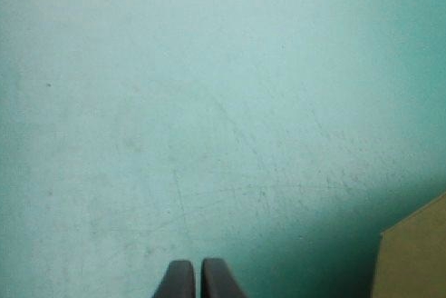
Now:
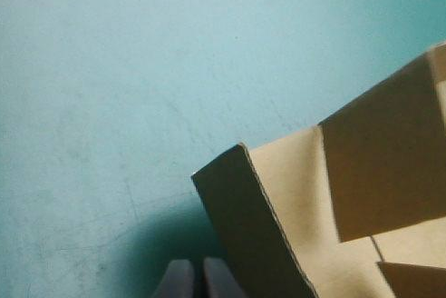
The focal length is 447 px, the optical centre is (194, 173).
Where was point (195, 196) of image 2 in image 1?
[237, 193]
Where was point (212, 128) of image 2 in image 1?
[256, 131]
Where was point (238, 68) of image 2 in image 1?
[283, 76]
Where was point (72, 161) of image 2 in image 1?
[127, 149]
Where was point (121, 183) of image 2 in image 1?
[169, 174]
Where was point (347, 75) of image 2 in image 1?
[384, 92]
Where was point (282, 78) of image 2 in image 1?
[323, 89]
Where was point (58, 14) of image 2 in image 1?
[121, 10]
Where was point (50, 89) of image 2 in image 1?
[110, 80]
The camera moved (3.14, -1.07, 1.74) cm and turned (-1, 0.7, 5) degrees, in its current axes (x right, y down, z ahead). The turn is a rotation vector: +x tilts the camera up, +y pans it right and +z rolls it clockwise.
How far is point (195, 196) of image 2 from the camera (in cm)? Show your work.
Match in image 1: (237, 193)
Lens distortion: small
Corrected for the turn = (237, 193) rotated by (1, -0.7, -5) degrees = (233, 182)
Shift in x = 233 − 195 = 38 px
Pixels from centre = 233 − 194 = 39 px
Depth = (focal length × move right − pixels from centre × move ahead) / shift = (447 × 3.14 − 39 × 1.74) / 38 = (1403.58 − 67.86) / 38 = 1335.72 / 38 = 35.2 cm
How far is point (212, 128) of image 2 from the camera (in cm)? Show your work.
Match in image 1: (256, 131)
Lens distortion: small
Corrected for the turn = (256, 131) rotated by (1, -0.7, -5) degrees = (246, 118)
Shift in x = 246 − 212 = 34 px
Pixels from centre = 246 − 194 = 52 px
Depth = (focal length × move right − pixels from centre × move ahead) / shift = (447 × 3.14 − 52 × 1.74) / 34 = (1403.58 − 90.48) / 34 = 1313.1 / 34 = 38.6 cm
